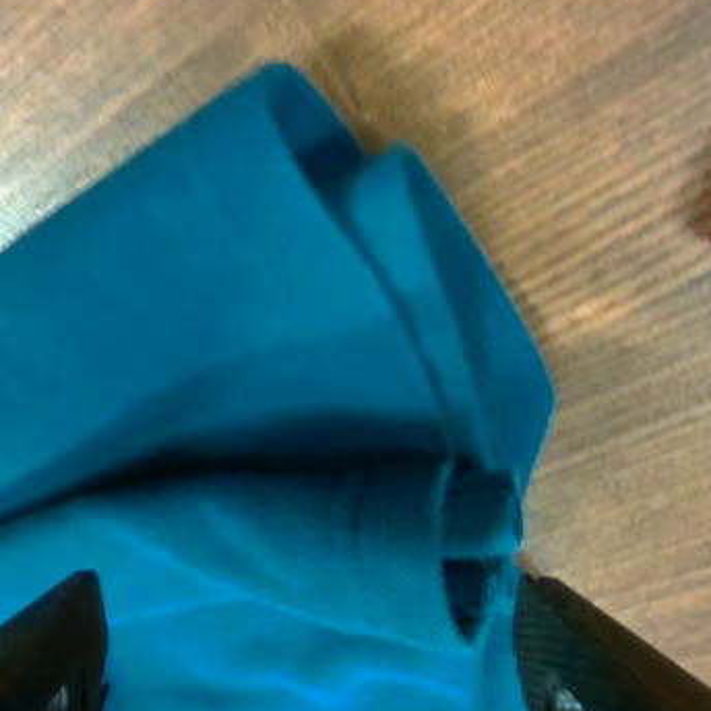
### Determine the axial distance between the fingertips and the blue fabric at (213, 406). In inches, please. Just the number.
3.3

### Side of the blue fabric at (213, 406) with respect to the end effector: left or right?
left

